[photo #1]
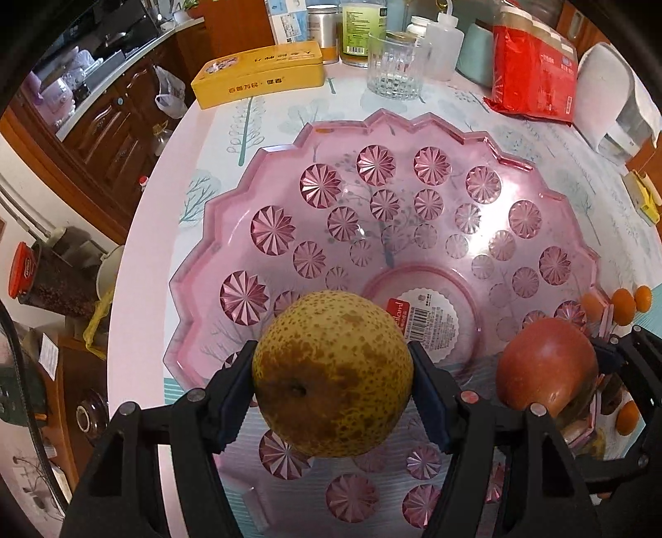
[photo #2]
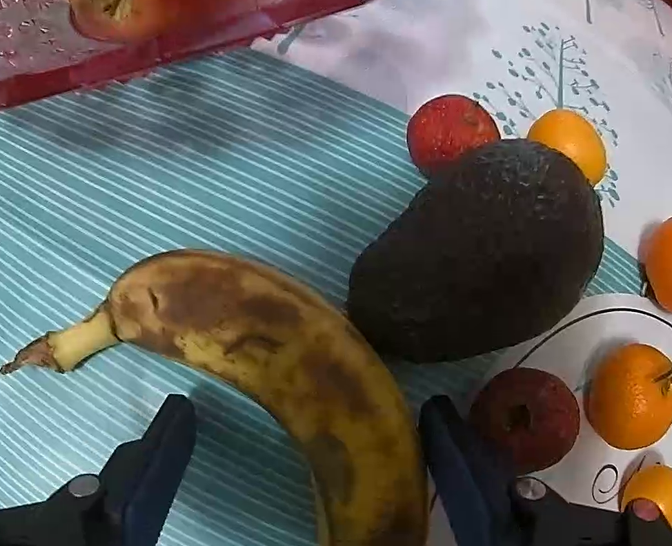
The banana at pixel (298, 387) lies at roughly 98 millimeters from the camera.
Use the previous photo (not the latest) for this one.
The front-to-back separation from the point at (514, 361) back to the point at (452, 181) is 66 millimeters.
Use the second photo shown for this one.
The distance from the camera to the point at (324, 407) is 97 millimeters.
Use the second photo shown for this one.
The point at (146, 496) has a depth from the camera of 73 millimeters.
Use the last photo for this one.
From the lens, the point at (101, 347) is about 118 millimeters away.
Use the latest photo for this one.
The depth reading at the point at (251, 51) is 161 millimeters.
